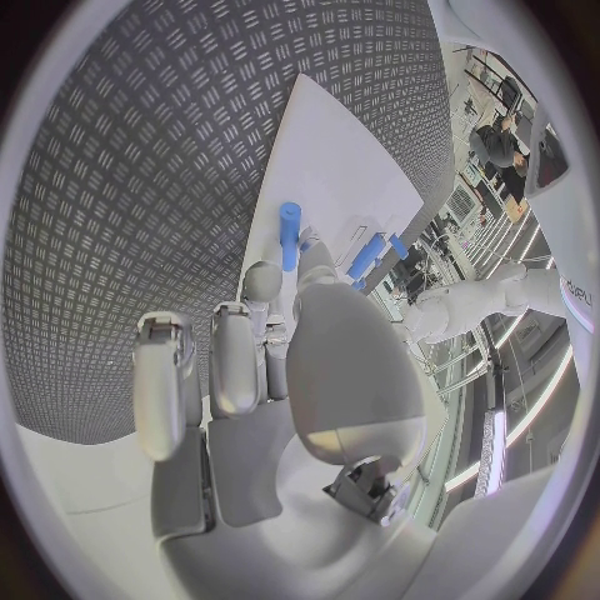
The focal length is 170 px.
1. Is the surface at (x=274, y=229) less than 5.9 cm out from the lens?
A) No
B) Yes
A
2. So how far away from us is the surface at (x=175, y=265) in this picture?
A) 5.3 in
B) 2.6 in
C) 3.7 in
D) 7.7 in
C
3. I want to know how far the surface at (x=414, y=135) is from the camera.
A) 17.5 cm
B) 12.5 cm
B
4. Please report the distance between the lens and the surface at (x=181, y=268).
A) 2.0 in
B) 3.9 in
B
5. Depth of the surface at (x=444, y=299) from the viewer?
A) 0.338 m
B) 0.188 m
A
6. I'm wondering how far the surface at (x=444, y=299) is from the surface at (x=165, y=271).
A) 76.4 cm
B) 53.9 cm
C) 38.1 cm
B
